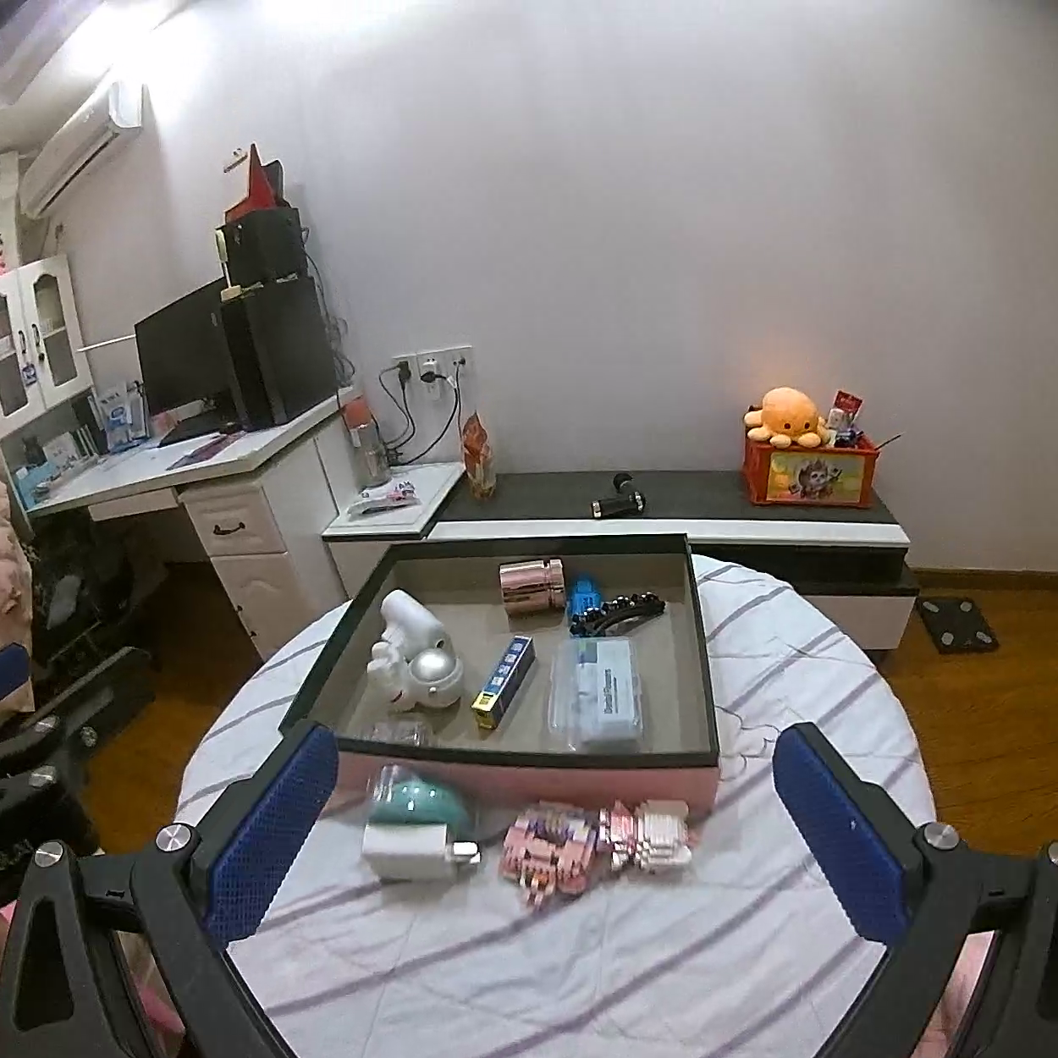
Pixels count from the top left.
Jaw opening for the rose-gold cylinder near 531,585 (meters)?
0.053 meters wide.
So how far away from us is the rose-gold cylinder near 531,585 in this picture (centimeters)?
44.0 centimeters or so.
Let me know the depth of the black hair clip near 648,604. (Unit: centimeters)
The depth is 43.6 centimeters.
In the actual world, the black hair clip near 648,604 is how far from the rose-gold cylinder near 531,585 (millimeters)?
Estimated: 100 millimeters.
